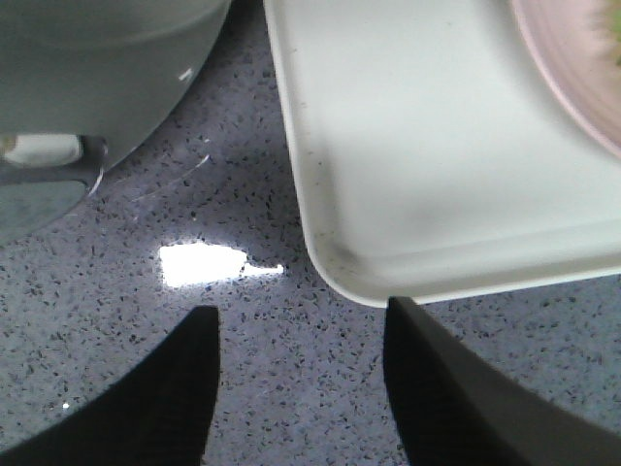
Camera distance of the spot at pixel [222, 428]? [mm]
214 millimeters
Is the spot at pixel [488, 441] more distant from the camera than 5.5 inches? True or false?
False
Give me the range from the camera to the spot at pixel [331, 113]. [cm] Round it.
19 centimeters
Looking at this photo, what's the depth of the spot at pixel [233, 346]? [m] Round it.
0.21 meters
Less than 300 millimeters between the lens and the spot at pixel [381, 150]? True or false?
True
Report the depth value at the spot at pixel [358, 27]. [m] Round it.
0.19 meters
